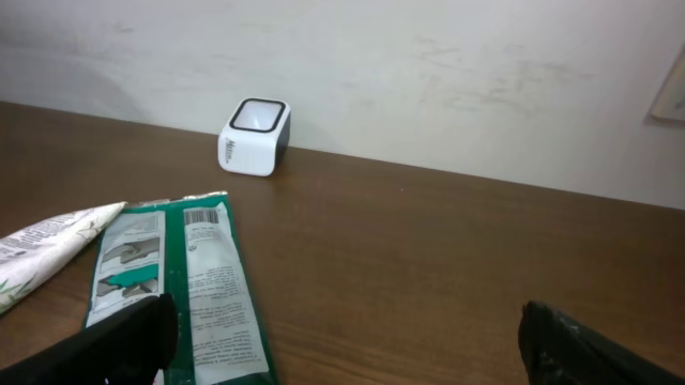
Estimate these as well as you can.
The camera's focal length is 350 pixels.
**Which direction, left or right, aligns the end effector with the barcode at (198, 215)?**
For the barcode at (198, 215), it's left.

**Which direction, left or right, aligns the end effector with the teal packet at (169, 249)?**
For the teal packet at (169, 249), it's left.

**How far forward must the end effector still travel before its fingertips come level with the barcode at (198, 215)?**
Still 28.8 cm.

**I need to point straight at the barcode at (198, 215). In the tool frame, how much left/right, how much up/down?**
It's 16.9 cm left and 12.5 cm down in the gripper's frame.

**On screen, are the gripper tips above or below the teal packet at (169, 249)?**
In the image, the gripper tips are below the teal packet at (169, 249).

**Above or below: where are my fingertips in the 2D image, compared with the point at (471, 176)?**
The fingertips appear below the point at (471, 176) in the 2D image.

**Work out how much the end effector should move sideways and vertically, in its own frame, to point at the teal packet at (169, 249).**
Shift 17.6 cm left and 13.1 cm down.

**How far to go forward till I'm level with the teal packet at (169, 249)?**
Approximately 22.5 cm.

